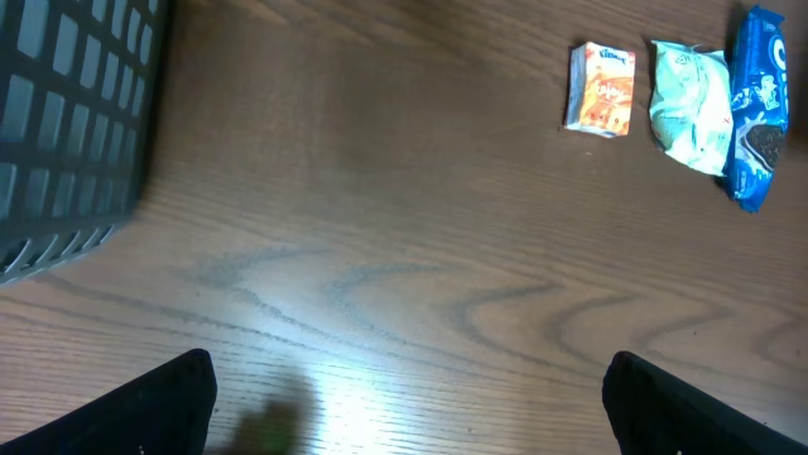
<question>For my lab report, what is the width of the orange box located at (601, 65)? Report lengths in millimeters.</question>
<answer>51 millimeters</answer>
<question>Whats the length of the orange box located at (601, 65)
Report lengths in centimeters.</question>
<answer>7.4 centimeters</answer>
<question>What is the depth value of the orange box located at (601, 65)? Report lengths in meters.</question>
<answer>0.351 meters</answer>
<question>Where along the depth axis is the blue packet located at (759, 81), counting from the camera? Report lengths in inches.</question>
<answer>14.9 inches</answer>
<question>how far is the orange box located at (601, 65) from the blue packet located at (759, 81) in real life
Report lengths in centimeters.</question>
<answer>16.2 centimeters</answer>
